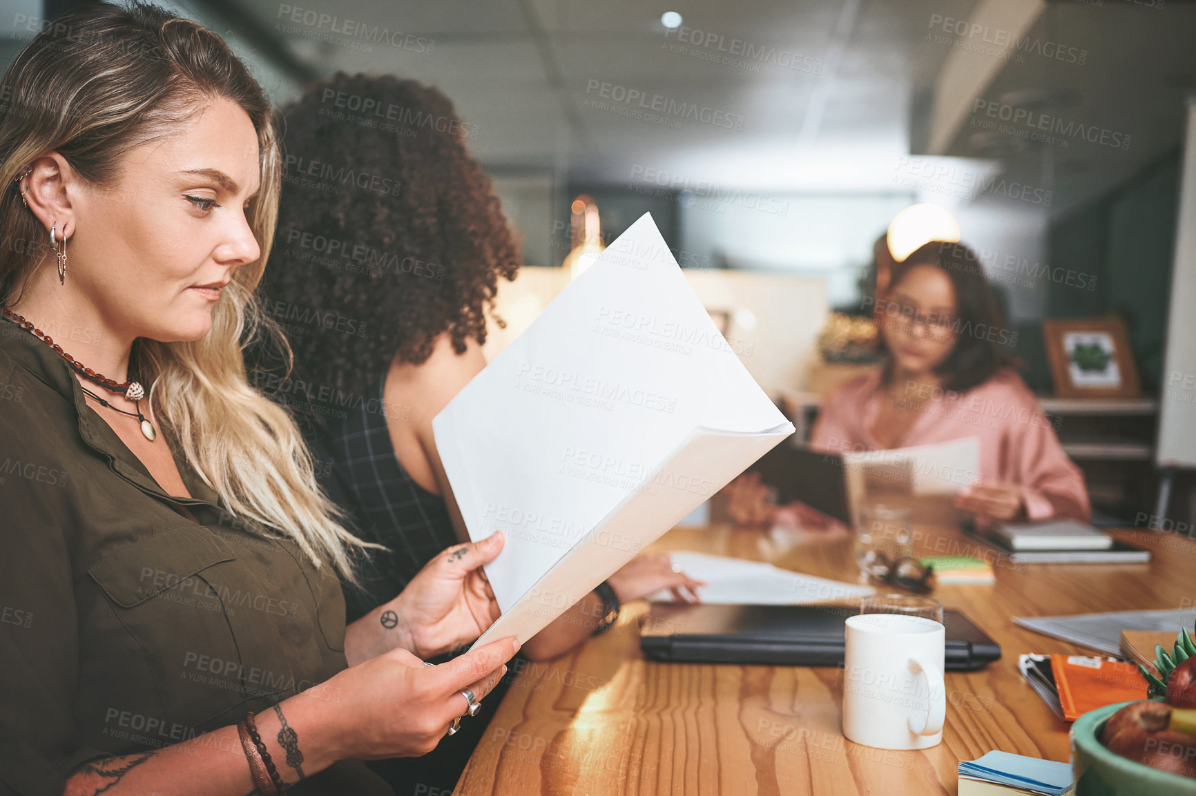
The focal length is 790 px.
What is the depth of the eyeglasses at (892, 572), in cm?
129.0
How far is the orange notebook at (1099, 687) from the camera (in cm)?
81.4
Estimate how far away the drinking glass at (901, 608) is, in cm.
81.4
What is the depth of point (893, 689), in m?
0.729
